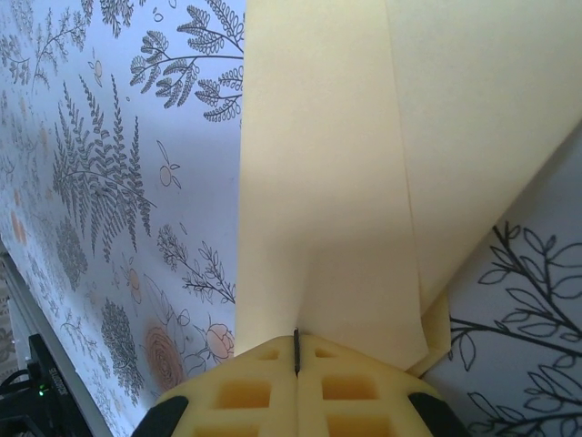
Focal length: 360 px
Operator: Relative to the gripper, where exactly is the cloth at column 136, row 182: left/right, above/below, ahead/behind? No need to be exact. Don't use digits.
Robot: left seven centimetres, up two centimetres, forward eight centimetres
